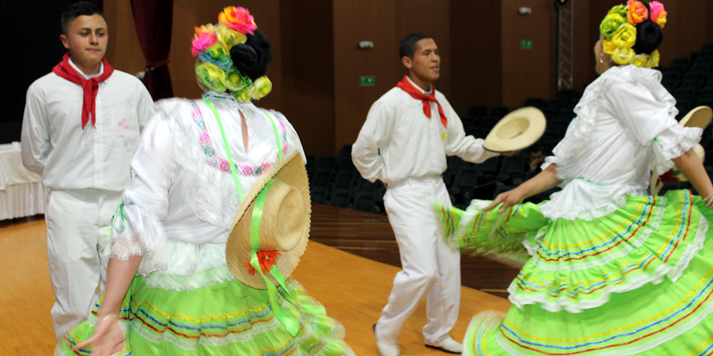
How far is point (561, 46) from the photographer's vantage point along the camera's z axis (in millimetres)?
11984

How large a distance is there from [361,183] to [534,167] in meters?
2.09

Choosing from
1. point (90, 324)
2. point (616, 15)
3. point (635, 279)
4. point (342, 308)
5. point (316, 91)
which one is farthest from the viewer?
point (316, 91)

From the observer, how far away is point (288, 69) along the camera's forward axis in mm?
10469

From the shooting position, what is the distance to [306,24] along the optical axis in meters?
10.3

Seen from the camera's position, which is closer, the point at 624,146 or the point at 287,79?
the point at 624,146

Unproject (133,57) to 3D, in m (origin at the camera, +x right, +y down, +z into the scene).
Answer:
(-3.06, -1.65, 8.65)

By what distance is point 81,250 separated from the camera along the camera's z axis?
2609mm

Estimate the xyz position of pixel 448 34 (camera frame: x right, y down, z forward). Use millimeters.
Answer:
(1739, -2713, 11906)

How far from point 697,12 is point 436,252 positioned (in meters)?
11.7

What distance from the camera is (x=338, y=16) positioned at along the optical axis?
9.74m

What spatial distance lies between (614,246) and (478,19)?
1014cm

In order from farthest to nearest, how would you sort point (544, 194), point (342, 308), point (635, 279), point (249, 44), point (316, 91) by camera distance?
point (316, 91) → point (544, 194) → point (342, 308) → point (635, 279) → point (249, 44)

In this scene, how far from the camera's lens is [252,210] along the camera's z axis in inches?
53.3

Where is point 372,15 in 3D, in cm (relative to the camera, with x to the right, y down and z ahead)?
(26, -259, 1007)

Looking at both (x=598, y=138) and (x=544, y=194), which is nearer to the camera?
(x=598, y=138)

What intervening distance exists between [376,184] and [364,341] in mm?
4298

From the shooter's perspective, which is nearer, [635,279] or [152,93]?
[635,279]

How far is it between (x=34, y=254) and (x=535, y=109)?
4518 mm

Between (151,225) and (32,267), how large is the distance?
430cm

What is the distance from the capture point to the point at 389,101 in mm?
3270

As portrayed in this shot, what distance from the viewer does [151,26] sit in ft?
27.6

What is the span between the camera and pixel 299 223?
4.88ft
